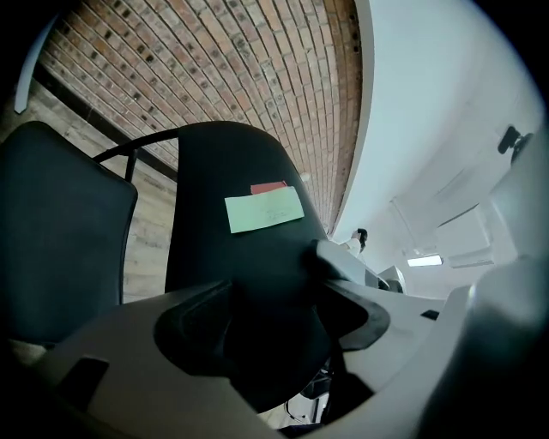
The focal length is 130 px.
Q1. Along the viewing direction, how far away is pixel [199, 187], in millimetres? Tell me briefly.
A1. It's 134 mm away.

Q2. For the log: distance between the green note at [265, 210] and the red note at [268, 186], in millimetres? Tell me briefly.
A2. Somewhere around 32 mm.

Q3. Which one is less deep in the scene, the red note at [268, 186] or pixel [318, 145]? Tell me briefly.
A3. That would be the red note at [268, 186].

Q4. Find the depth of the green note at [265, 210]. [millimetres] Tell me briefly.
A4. The camera is 122 mm from the green note at [265, 210].

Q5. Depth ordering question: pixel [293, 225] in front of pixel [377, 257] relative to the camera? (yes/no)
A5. Yes

